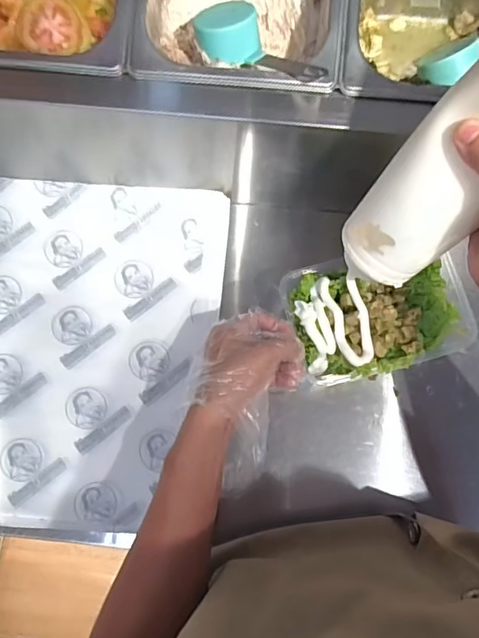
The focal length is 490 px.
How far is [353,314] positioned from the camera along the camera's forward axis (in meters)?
0.467

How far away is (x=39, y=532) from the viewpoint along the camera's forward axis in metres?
0.471

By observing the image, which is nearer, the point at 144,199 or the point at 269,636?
the point at 269,636

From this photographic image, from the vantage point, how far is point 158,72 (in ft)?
1.414

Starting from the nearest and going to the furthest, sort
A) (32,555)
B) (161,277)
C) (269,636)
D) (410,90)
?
(269,636)
(410,90)
(161,277)
(32,555)

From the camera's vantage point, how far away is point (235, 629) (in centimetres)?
27.7

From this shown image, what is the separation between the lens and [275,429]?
501 mm

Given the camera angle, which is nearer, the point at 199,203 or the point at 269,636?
the point at 269,636

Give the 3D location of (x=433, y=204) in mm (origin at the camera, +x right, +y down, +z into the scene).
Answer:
(135, -78, 353)

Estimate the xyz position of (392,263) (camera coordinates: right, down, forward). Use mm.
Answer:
(120, -41, 391)

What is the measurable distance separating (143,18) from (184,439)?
35.1cm

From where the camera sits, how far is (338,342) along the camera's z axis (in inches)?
18.38

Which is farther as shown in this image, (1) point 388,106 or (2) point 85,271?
(2) point 85,271

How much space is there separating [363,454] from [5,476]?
1.188 ft

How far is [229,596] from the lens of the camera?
1.025ft

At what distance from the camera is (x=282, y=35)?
0.500 meters

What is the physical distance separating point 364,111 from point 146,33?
194 millimetres

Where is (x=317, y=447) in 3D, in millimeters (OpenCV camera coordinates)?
(80, 134, 499)

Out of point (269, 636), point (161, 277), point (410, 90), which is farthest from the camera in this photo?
point (161, 277)

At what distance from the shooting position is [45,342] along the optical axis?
0.508 meters

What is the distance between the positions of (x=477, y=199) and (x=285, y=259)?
0.262 meters

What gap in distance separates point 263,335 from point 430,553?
0.219 m

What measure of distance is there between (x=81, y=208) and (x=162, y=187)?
3.65 inches
